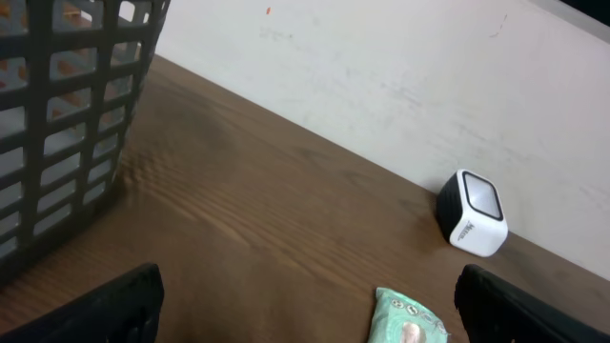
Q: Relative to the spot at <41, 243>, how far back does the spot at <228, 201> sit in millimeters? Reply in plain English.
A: Something like 149 mm.
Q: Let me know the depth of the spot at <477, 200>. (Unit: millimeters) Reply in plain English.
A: Looks like 490 mm.
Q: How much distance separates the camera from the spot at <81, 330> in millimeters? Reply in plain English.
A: The spot at <81, 330> sits about 67 mm away.
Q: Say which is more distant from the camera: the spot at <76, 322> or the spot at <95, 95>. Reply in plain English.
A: The spot at <95, 95> is farther.
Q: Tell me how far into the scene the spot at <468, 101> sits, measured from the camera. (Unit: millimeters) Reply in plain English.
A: It's about 534 mm away.
